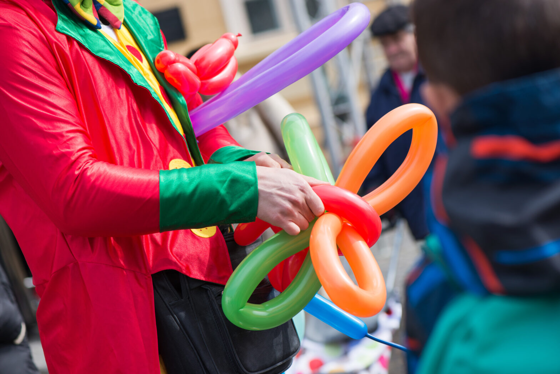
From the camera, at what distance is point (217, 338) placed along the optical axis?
42.4 inches

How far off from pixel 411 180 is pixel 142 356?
0.67m

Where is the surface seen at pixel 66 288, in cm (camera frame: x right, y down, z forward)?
(-42, 20, 102)

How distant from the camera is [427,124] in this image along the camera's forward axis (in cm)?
113

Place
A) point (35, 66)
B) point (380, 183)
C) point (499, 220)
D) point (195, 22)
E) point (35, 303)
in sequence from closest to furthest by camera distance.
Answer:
point (499, 220)
point (35, 66)
point (380, 183)
point (35, 303)
point (195, 22)

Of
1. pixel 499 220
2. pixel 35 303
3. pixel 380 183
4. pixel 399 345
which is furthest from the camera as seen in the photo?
pixel 35 303

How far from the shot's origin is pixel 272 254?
1.03 meters

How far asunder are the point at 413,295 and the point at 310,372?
2.29m

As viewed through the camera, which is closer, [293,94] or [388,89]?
[388,89]

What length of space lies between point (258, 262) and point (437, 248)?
0.44 meters

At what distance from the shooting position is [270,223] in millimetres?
999

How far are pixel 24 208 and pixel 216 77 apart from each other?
1.92 ft

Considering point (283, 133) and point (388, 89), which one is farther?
point (388, 89)

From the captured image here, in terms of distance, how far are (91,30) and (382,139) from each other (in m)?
0.64

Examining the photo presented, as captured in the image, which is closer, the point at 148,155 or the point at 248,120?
the point at 148,155

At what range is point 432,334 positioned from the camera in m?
0.68

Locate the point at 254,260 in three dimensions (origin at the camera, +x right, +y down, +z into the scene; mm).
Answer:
(-50, 145, 1018)

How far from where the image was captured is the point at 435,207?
640 millimetres

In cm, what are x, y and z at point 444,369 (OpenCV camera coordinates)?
(20, 22, 61)

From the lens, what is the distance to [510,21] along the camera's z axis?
572mm

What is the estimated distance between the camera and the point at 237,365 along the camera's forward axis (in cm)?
108

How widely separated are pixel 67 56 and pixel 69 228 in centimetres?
32

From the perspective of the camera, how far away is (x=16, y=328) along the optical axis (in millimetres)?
2189
